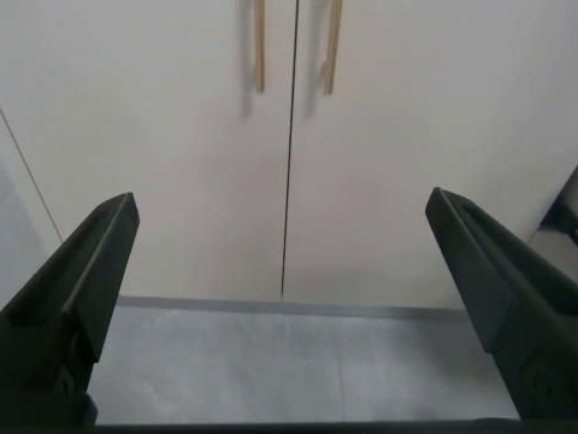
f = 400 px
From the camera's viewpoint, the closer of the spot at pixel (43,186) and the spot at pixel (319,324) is the spot at pixel (43,186).
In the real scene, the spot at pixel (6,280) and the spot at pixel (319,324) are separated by 0.650 metres, point to point.
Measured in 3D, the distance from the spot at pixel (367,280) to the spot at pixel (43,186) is 0.612 metres.
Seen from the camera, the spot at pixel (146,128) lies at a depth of 0.551 metres.
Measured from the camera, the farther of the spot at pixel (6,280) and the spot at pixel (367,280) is the spot at pixel (367,280).
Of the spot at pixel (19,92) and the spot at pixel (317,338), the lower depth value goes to the spot at pixel (19,92).
